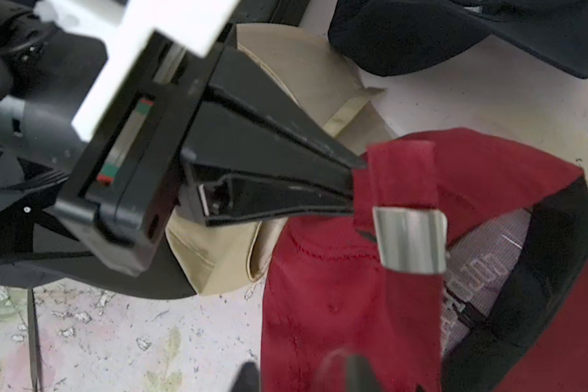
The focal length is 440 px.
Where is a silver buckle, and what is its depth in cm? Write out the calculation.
Pixel: (409, 229)
Edges: (376, 239), (446, 241)
Apparent size = sqrt((446 - 376)^2 + (241 - 239)^2) = 70 px
Actual size ≈ 1.9 cm
Depth = focal length * actual size / apparent size = 440 * 1.9 / 70 = 11.9 cm
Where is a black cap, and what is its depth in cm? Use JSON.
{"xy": [400, 25], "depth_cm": 31.8}
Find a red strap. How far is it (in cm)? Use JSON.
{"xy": [396, 180], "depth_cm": 12.0}
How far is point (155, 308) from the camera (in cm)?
39.6
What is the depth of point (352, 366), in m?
0.090
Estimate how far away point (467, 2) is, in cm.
34.0
